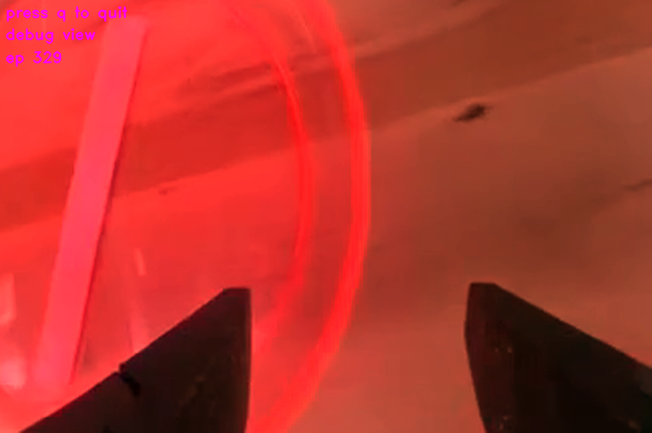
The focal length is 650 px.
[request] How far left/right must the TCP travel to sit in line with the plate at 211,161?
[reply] left: 3 cm
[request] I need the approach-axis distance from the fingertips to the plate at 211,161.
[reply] 6 cm
